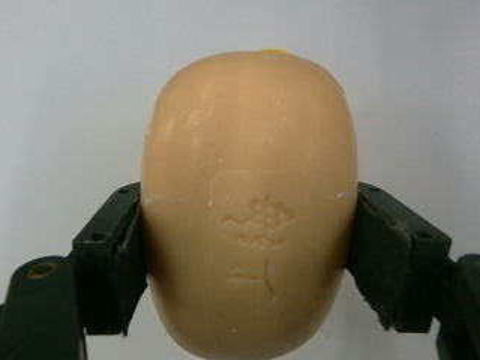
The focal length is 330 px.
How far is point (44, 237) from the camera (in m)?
0.209
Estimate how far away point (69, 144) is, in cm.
22.2
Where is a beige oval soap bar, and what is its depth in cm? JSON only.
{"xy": [249, 174], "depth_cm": 7.2}
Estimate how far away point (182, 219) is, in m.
0.077
